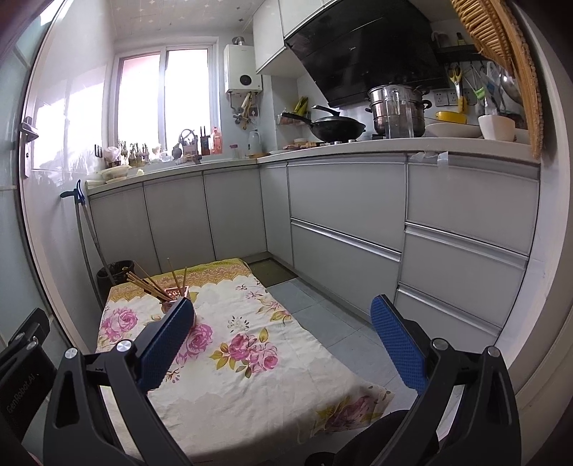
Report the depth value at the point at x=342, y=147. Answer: ~77.7 cm.
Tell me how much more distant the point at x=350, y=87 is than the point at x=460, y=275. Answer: ~67.5 cm.
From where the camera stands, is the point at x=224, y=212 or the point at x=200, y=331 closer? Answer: The point at x=200, y=331.
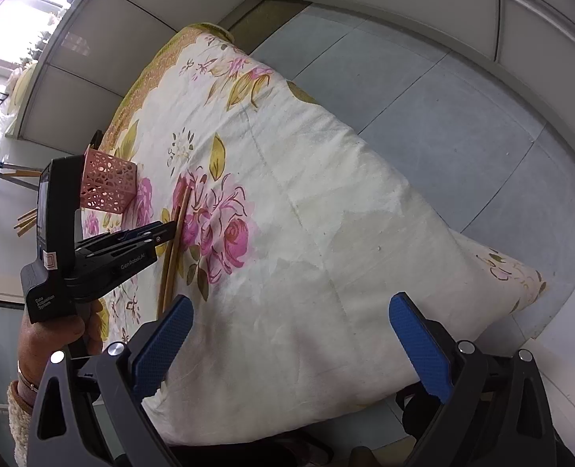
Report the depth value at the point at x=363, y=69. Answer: ~50.5 cm.
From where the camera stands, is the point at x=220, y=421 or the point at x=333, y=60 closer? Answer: The point at x=220, y=421.
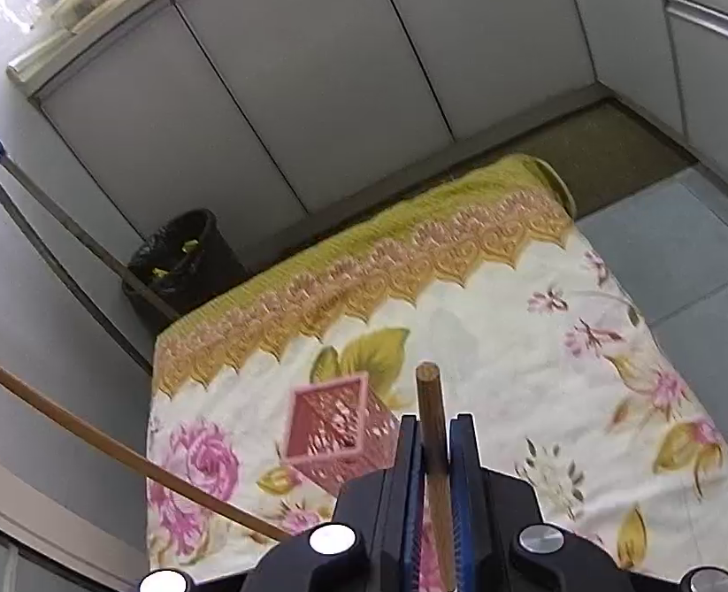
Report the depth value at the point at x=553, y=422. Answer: ~45.1 cm.
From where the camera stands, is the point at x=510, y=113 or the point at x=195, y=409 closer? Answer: The point at x=195, y=409.
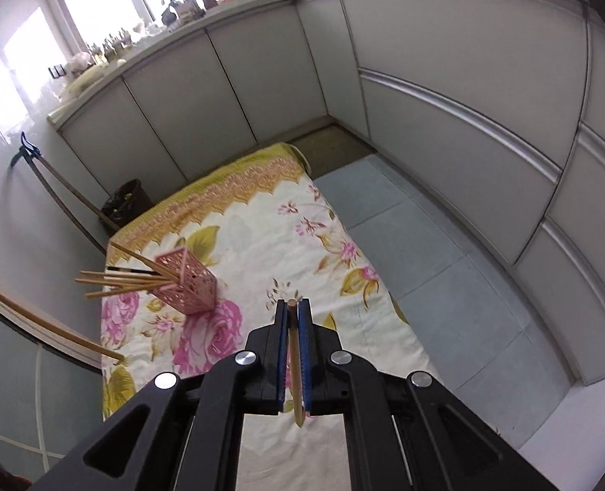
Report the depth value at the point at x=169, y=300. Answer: ~37.5 cm.
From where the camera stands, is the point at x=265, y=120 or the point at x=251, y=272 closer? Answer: The point at x=251, y=272.
